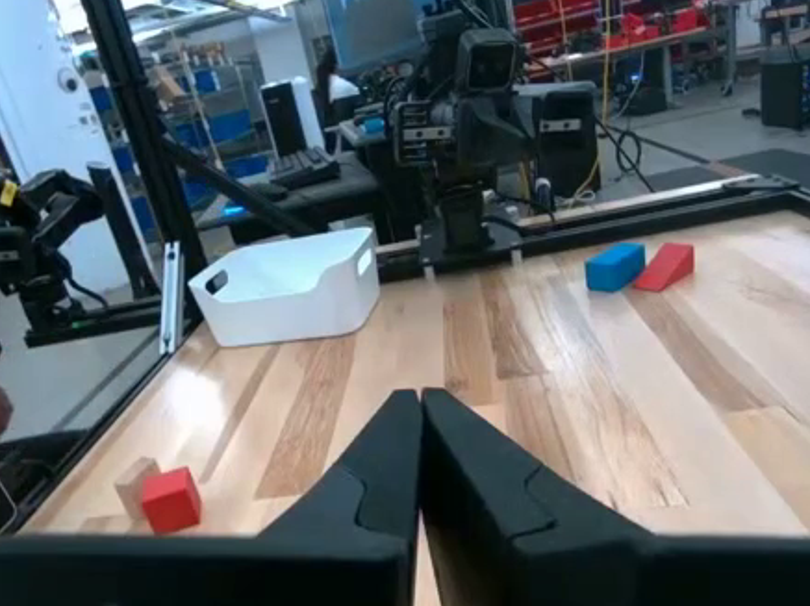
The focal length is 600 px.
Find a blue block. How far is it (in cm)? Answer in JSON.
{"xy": [616, 265], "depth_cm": 57.9}
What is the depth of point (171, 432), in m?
0.53
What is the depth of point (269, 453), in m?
0.47
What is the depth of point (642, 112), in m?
5.53
